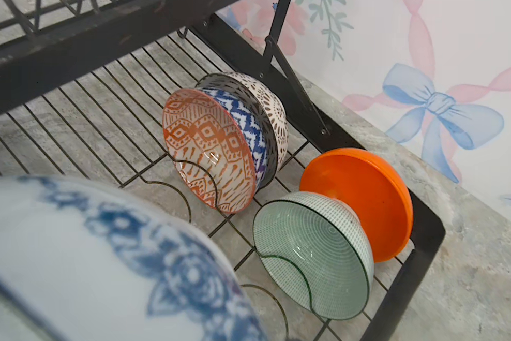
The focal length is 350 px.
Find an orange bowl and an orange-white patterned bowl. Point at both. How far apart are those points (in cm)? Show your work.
Orange bowl: pixel (349, 175), depth ~ 32.3 cm
Orange-white patterned bowl: pixel (205, 138), depth ~ 35.2 cm
Gap across the image ~ 14.4 cm
Depth gap = 35.2 - 32.3 = 2.9 cm
Straight-line distance = sqrt(gap across the image**2 + depth gap**2) = sqrt(14.4**2 + 2.9**2) = 14.7 cm
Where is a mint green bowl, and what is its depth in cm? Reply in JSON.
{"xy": [311, 242], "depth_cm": 31.0}
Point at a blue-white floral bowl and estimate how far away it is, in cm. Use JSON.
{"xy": [4, 335], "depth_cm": 11.6}
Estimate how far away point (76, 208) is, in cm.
6.6
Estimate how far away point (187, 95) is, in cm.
30.7
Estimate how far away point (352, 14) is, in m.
0.418
